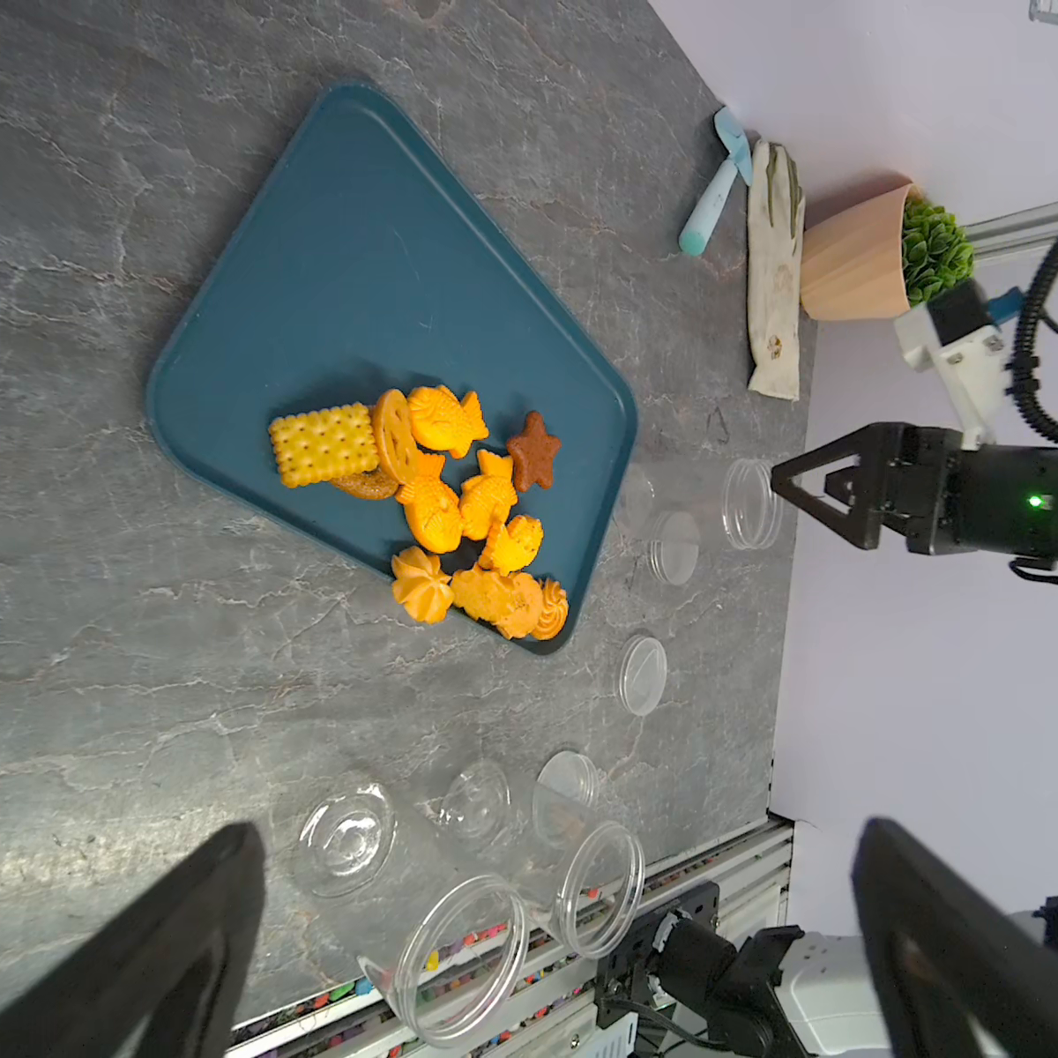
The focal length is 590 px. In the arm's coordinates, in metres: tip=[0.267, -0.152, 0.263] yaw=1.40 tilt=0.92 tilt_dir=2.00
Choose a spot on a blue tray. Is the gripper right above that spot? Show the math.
Blue tray: pixel (369, 288)
Going straight down, the gripper lands at: (138, 644)
Error right in the picture ≈ 0.107 m
Error up in the picture ≈ 0.170 m
Picture right, in the arm's axes = (cos(yaw), sin(yaw)) = (cos(1.40), sin(1.40)) = (0.170, 0.985)
Picture up, in the arm's axes = (-sin(yaw), cos(yaw)) = (-0.985, 0.170)
Move = error right × picture right + error up × picture up = 0.107 × (0.170, 0.985) + 0.170 × (-0.985, 0.170) = (-0.149, 0.134) m
New position = tip + move = (0.267, -0.152) + (-0.149, 0.134) = (0.118, -0.018) m
Length of the move = √((-0.149)² + 0.134²) = 0.200 m
Lined up (within 0.02 m)? 0.200 ≥ 0.02, so no
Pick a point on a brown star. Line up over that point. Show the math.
Brown star: pixel (533, 450)
Going straight down, the gripper lands at: (138, 644)
Error right in the picture ≈ 0.219 m
Error up in the picture ≈ 0.094 m
Picture right, in the arm's axes = (cos(yaw), sin(yaw)) = (cos(1.40), sin(1.40)) = (0.170, 0.985)
Picture up, in the arm's axes = (-sin(yaw), cos(yaw)) = (-0.985, 0.170)
Move = error right × picture right + error up × picture up = 0.219 × (0.170, 0.985) + 0.094 × (-0.985, 0.170) = (-0.055, 0.232) m
New position = tip + move = (0.267, -0.152) + (-0.055, 0.232) = (0.212, 0.080) m
Length of the move = √((-0.055)² + 0.232²) = 0.238 m
Lined up to begin with (within 0.02 m)? 0.238 ≥ 0.02, so no
